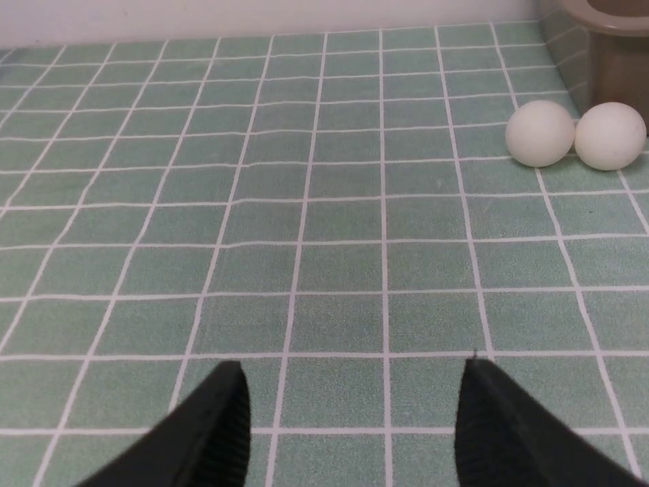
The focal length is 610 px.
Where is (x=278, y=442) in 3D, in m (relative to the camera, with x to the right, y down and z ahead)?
(-0.019, 0.084, 0.257)

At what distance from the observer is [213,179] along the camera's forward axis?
15.77 inches

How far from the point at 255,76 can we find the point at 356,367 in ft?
0.993

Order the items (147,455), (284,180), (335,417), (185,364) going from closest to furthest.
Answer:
(147,455) → (335,417) → (185,364) → (284,180)

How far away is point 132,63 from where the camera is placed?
1.755 ft

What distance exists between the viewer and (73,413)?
27.6cm

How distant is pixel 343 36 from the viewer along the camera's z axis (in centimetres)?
54.4

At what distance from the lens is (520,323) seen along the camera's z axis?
0.960 ft

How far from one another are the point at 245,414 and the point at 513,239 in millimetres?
257

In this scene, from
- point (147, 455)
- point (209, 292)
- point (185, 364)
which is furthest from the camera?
point (209, 292)

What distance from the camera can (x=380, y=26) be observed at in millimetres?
554

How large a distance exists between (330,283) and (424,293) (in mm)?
50

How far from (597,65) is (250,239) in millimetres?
227

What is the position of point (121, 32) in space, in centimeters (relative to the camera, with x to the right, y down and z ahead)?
(-18.6, -19.4, 57.2)

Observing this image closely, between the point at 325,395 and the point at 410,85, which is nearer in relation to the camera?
the point at 325,395

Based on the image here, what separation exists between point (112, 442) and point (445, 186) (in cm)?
23.4

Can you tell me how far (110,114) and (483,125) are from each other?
279 mm

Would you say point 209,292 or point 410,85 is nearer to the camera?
point 209,292

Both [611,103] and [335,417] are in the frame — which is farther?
[611,103]

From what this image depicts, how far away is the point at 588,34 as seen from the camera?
34.6 centimetres

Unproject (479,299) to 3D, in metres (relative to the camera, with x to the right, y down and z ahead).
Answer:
(0.078, 0.028, 0.305)

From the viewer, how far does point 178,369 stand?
289mm

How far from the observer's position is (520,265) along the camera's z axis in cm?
32.1
